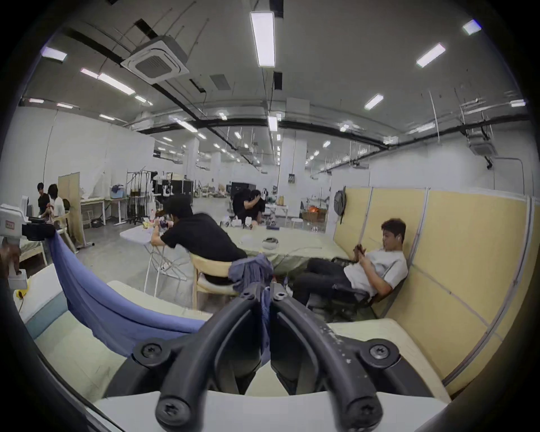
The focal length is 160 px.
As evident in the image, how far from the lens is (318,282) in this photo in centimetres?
111.3

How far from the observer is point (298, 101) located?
216.65 inches

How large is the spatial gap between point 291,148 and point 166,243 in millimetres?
5982

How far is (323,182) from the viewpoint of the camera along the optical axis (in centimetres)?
678.0

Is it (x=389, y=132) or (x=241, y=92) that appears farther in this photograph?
(x=389, y=132)

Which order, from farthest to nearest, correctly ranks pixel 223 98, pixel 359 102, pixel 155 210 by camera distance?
pixel 223 98 → pixel 359 102 → pixel 155 210

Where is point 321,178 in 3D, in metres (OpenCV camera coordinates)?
(2.286, -1.695, 6.756)

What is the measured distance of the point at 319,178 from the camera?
6.767 metres

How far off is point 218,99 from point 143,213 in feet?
18.635

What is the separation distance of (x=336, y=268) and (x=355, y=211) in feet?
4.390

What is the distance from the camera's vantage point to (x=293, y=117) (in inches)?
215.18

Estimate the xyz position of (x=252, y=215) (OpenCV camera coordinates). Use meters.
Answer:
(-0.339, -0.027, 3.003)

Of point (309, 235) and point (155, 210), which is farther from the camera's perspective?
point (155, 210)

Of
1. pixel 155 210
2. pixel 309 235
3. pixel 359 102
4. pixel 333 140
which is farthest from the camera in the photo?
pixel 333 140

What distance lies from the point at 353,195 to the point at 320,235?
878 mm

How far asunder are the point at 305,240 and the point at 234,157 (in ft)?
20.593

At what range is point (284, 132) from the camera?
5872 millimetres

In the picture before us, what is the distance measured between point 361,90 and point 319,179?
418.1 centimetres

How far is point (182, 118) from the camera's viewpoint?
5312mm

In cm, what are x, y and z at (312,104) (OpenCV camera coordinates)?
(183.9, -493.7, 576.6)

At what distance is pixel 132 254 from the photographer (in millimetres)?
1944

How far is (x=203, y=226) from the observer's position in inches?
40.69
